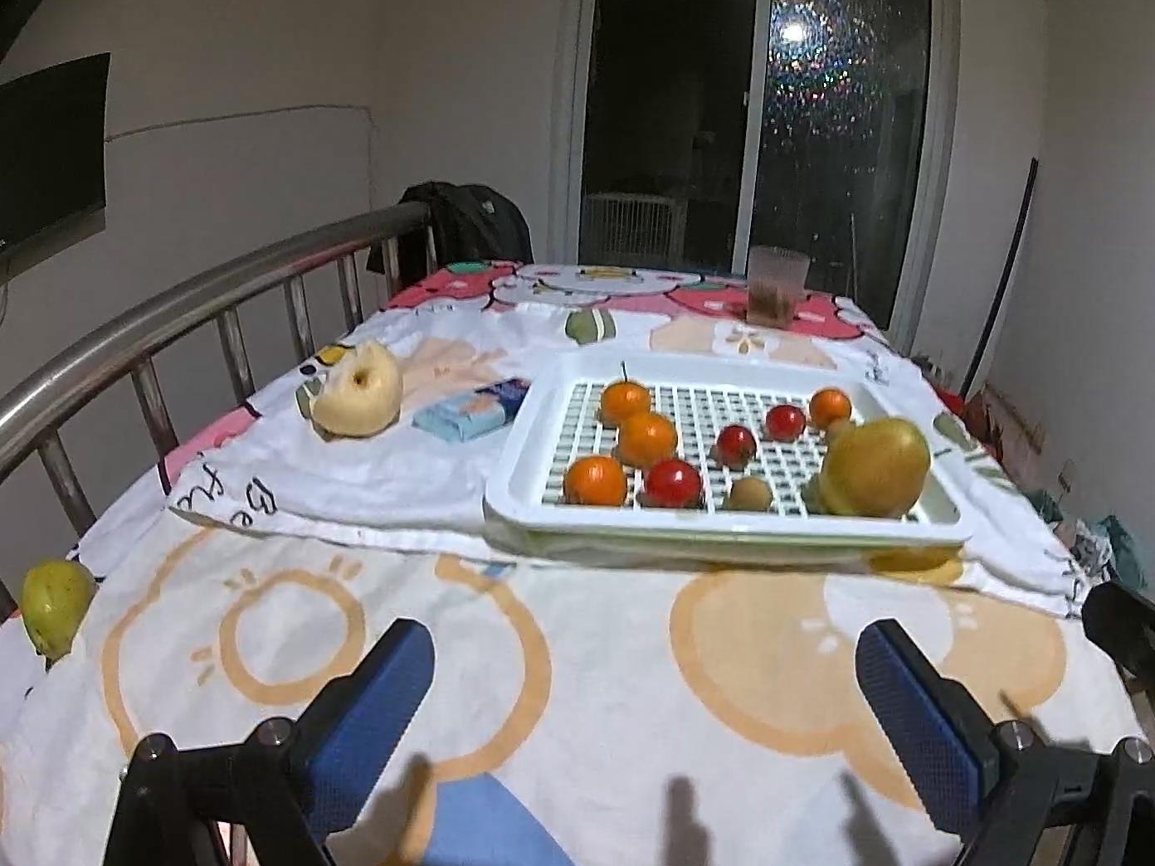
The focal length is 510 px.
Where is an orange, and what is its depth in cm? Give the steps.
Pixel: (598, 483)
Endpoints: (564, 478), (627, 482)
Span in pixels = √((627 - 564)² + (482 - 478)²) = 63 px
Actual span ≈ 3.7 cm
Depth = focal length × actual span / span in pixels = 510 × 3.7 / 63 = 30.0 cm
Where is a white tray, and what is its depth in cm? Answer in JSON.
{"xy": [699, 393], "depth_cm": 46.6}
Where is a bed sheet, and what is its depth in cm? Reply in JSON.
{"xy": [649, 775], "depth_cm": 19.0}
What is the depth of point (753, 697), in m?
0.226
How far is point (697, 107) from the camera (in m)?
1.720
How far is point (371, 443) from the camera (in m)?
0.368
